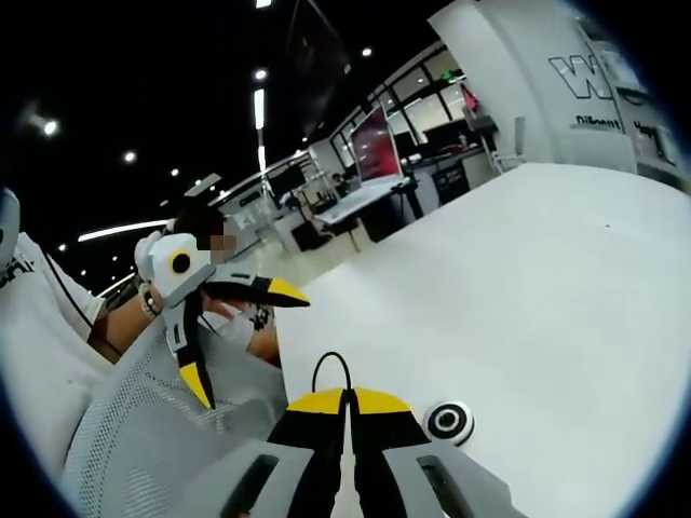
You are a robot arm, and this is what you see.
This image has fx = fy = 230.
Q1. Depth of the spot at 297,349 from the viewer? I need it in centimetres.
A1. 34.0 cm

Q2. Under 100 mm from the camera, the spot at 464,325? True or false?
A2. false

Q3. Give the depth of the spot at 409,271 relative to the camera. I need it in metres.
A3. 0.390 m

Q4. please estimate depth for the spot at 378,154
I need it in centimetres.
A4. 65.4 cm

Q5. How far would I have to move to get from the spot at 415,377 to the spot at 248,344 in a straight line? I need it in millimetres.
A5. 480 mm

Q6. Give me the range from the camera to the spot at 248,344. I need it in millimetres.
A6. 545 mm

